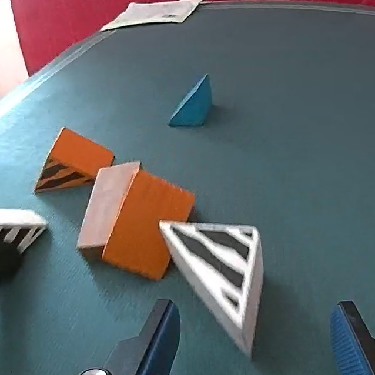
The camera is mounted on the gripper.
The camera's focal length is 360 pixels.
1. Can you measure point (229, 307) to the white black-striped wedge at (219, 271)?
It's about 1.5cm.
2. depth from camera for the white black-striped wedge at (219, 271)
Roughly 12.3cm.
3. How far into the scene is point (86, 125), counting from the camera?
Roughly 29.1cm from the viewpoint.
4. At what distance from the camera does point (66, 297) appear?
Looks like 16.6cm.
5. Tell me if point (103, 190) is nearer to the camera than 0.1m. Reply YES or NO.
NO
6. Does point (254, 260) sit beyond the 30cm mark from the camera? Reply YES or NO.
NO
